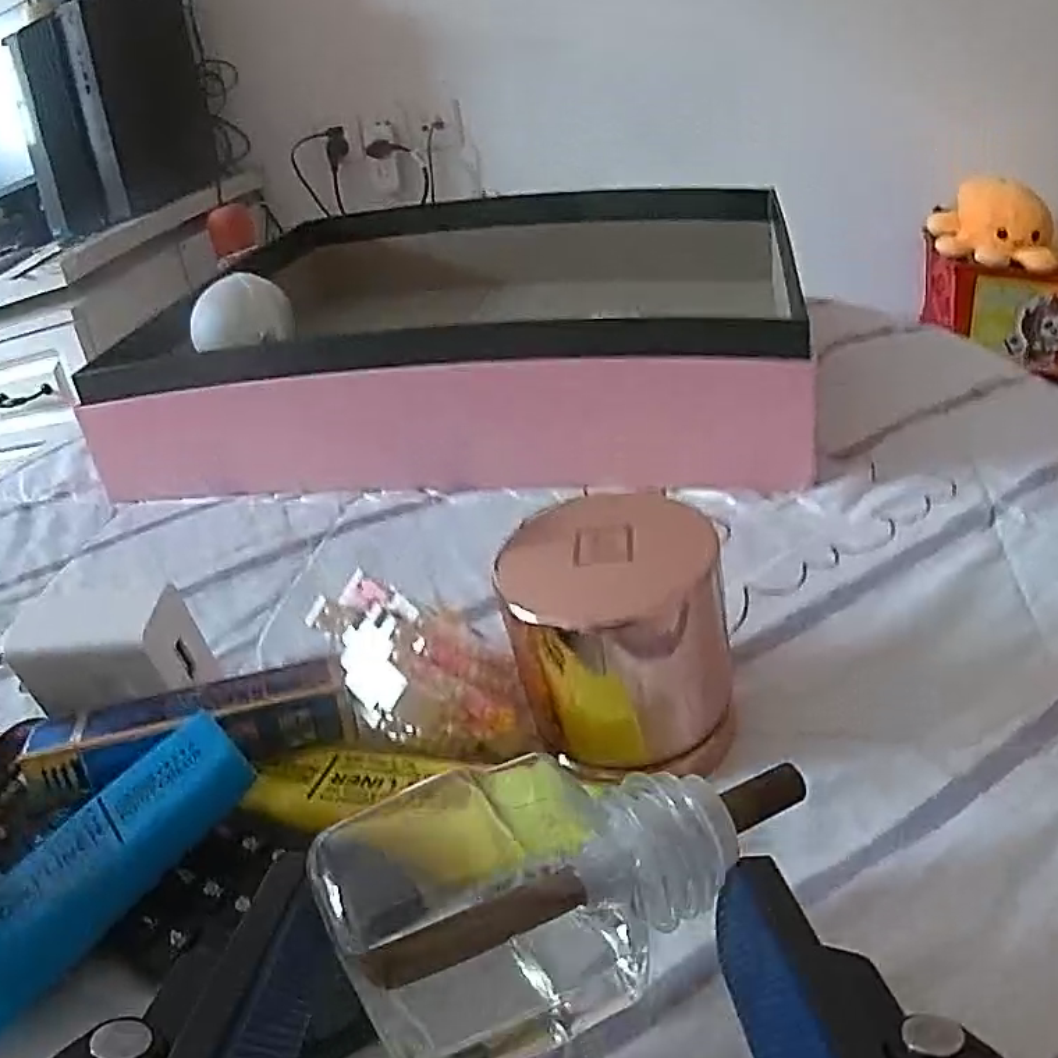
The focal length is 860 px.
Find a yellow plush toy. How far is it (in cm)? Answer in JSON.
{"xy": [1004, 222], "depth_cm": 89.9}
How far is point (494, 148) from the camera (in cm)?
117.0
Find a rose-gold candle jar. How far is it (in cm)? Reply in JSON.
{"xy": [617, 639], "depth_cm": 15.4}
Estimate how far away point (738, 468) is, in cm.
26.2
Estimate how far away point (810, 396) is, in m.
0.24
